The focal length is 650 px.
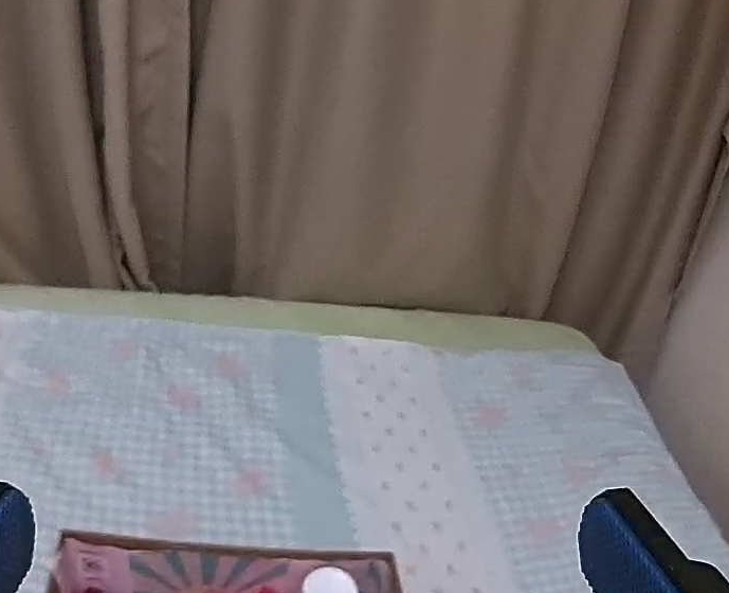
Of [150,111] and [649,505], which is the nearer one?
[649,505]

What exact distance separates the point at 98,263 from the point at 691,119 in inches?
39.74

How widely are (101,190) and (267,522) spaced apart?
549mm

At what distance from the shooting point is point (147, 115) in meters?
0.909

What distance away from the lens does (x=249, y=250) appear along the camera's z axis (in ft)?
3.462

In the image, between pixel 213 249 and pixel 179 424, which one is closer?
pixel 179 424

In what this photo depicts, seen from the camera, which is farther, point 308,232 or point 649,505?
point 308,232

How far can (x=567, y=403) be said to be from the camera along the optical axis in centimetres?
95.6

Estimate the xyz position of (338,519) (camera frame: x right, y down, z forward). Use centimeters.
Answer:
(-2.8, 25.3, 71.3)

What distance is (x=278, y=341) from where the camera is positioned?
0.937 metres

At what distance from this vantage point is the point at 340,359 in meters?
0.931

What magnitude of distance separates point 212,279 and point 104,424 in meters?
0.418

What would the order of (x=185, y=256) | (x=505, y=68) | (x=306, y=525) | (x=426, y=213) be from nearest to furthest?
(x=306, y=525) < (x=505, y=68) < (x=426, y=213) < (x=185, y=256)

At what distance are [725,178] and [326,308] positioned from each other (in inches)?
28.74

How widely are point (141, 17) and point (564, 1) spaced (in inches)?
23.93

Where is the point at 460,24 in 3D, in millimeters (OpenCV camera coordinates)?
(138, -376, 848)

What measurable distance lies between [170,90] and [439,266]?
498 mm

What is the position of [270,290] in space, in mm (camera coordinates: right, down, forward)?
(-155, -10, 1069)

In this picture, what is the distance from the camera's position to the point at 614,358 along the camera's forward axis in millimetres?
1188

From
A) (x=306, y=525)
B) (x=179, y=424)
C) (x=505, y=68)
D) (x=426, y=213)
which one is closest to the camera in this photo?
(x=306, y=525)

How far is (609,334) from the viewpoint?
1.208 meters

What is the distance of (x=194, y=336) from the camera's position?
2.962ft

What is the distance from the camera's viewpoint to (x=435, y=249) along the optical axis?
1026 millimetres
